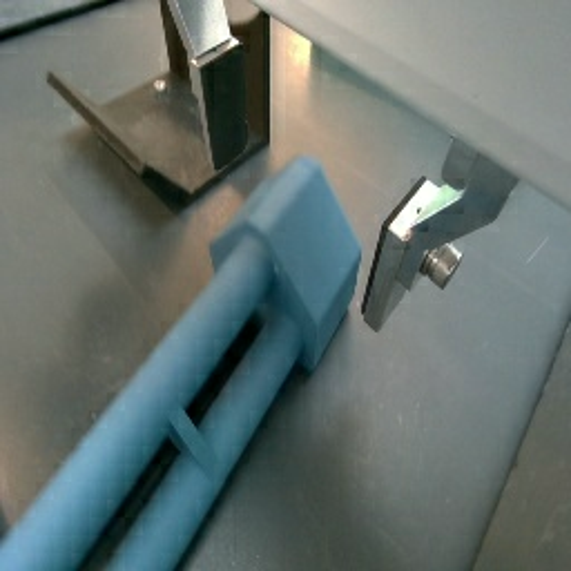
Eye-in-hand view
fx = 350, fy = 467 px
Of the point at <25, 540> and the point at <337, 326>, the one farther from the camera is the point at <337, 326>.
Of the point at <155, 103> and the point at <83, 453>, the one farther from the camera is the point at <155, 103>.
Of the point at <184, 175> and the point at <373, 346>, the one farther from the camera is the point at <184, 175>.
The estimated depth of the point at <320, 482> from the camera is 147 millimetres.
